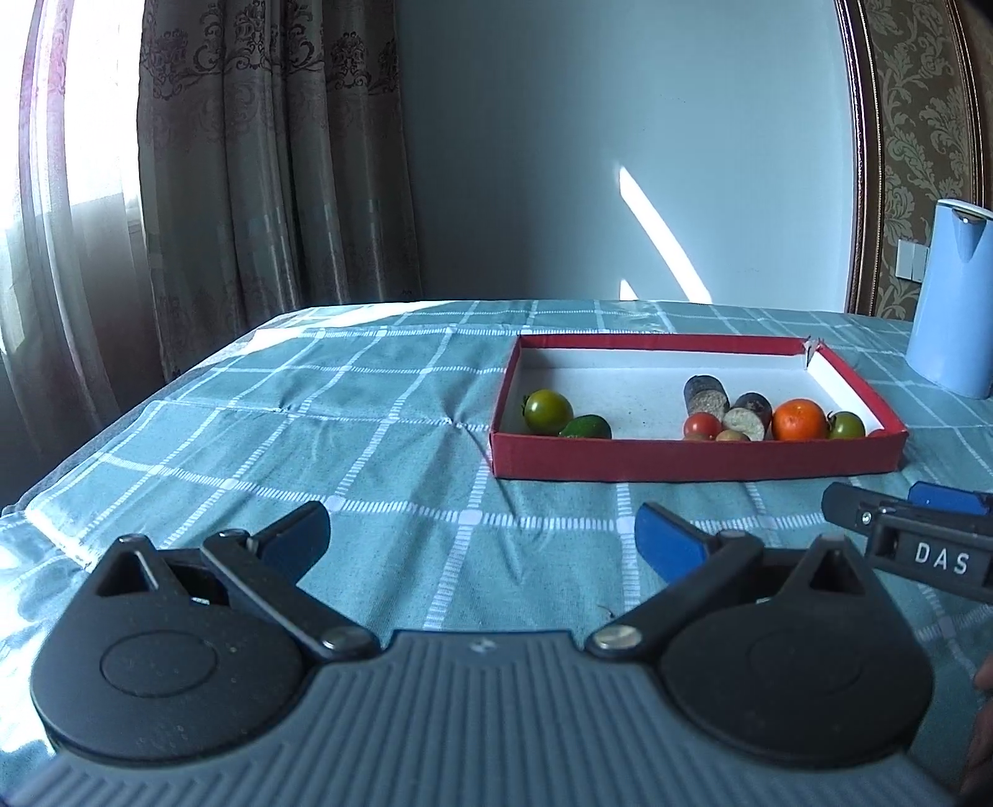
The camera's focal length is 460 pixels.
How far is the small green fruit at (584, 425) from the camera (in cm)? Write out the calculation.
Actual size ≈ 2.9 cm
Edges: (566, 425), (610, 427)
Size in the image = √((610 − 566)² + (427 − 425)²) = 44 px
Distance = focal length × actual size ÷ size in the image = 460 × 2.9 ÷ 44 = 30.3 cm
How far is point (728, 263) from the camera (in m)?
1.00
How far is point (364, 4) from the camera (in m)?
0.94
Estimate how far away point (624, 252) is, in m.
1.12
